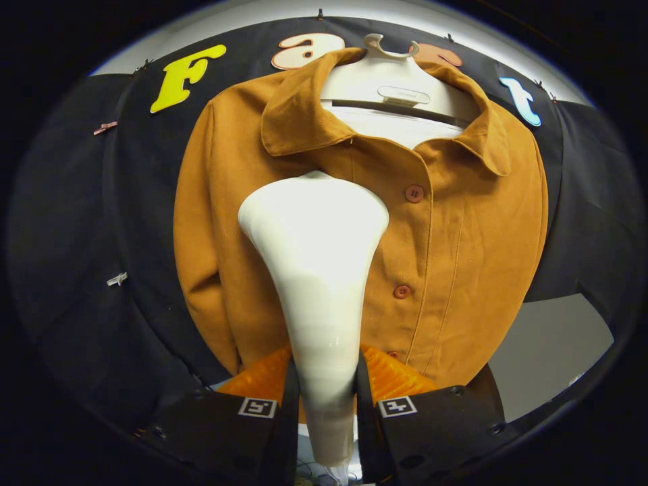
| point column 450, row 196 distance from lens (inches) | 6.1 |
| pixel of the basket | No basket in view |
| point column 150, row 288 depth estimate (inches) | 26.7 |
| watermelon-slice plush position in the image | Watermelon-slice plush not found |
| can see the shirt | Yep |
